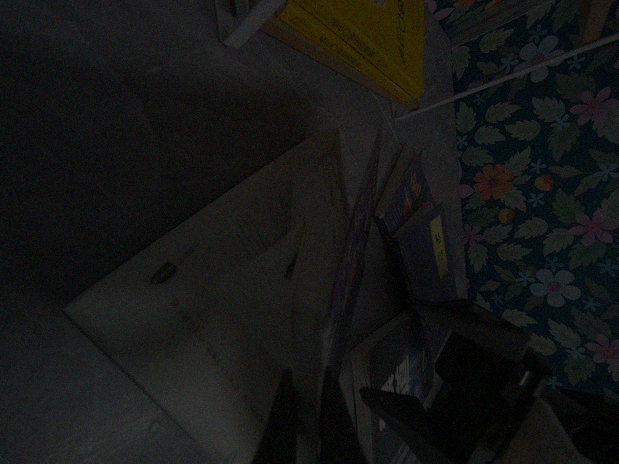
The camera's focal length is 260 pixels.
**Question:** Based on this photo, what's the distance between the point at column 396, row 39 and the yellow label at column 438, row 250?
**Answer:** About 11.0 in.

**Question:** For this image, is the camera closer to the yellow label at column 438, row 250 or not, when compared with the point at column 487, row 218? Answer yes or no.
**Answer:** Yes.

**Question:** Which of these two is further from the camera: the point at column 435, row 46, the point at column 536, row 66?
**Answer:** The point at column 435, row 46.

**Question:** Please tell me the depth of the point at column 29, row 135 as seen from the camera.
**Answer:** About 4.6 in.

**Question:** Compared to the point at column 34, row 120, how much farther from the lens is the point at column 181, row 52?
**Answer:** About 1.9 in.

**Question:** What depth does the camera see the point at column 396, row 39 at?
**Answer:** About 10.0 in.

